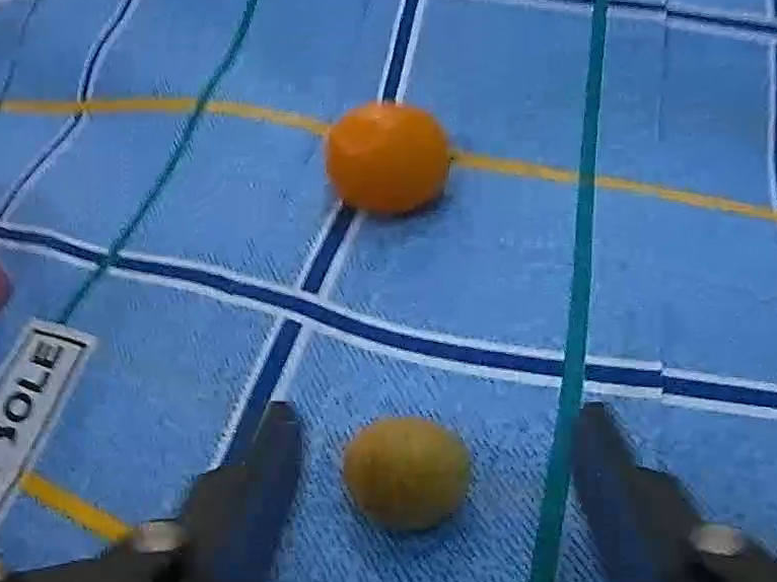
Query: Could you say which is larger in real life, the loose orange at 389,170 or the small yellow-brown fruit at 408,473?
Result: The loose orange
Query: Hey, the place where the small yellow-brown fruit at 408,473 is: how would the loose orange at 389,170 have to move to get there, in the camera's left/right, up/down and forward/back?
Result: Right 8 mm; down 71 mm; back 69 mm
